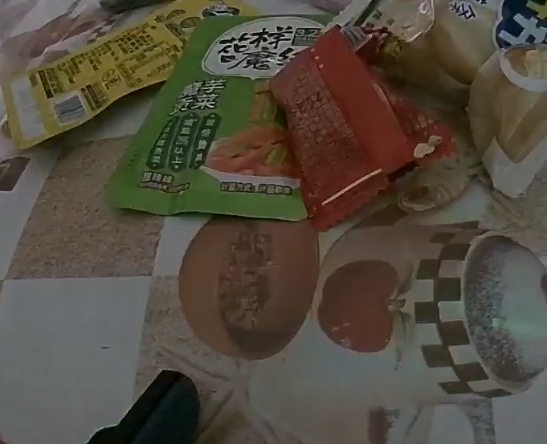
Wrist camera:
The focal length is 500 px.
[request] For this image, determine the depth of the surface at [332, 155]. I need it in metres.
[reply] 0.15 m.
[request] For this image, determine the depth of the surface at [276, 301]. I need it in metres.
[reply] 0.14 m.
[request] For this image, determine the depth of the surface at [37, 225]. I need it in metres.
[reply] 0.18 m.
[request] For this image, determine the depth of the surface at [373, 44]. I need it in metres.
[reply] 0.17 m.
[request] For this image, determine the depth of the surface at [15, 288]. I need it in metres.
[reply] 0.17 m.
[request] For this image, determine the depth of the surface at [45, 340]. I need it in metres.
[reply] 0.15 m.
